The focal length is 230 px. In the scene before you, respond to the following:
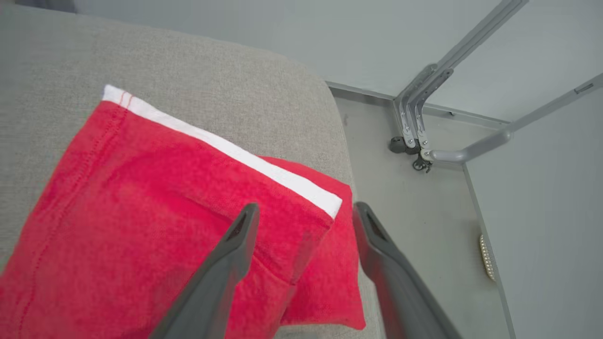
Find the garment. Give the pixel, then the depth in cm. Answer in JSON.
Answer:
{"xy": [141, 211], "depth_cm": 18.0}

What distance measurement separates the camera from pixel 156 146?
0.200 meters

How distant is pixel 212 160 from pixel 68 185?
10.7 centimetres

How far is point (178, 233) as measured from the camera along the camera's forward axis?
181 millimetres

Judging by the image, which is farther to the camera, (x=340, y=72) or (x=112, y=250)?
(x=340, y=72)

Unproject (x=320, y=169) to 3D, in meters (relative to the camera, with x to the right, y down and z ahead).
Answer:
(0.021, -0.020, 0.264)

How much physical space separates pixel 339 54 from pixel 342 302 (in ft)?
2.142

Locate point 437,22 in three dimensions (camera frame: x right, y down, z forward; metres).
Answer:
(0.346, -0.419, 0.574)

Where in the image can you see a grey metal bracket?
(417, 116)

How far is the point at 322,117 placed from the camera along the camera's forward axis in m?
0.304

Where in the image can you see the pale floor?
(424, 225)

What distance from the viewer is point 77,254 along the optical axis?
157 mm

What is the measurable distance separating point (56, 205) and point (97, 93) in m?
0.115

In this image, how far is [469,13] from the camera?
556mm

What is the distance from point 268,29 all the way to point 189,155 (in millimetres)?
508

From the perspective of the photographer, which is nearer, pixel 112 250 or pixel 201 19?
pixel 112 250

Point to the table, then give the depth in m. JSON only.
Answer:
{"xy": [211, 61], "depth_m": 0.281}

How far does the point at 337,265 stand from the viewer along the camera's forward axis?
20.2cm

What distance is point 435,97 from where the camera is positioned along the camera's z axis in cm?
83.4

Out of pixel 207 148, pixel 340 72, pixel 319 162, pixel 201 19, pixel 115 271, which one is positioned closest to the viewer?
pixel 115 271

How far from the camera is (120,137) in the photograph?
194 mm
